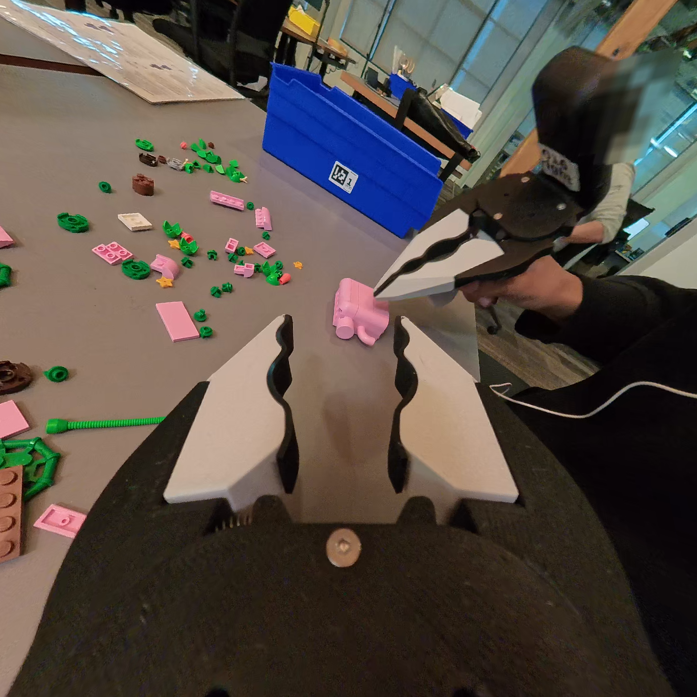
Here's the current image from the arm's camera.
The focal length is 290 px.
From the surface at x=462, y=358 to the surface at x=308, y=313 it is 8 inches.
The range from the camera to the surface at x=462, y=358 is 13 inches.
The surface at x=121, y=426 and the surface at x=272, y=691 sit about 6 inches from each other.
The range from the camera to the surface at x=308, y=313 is 10 inches.
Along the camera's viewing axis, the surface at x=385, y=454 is 8 inches out.
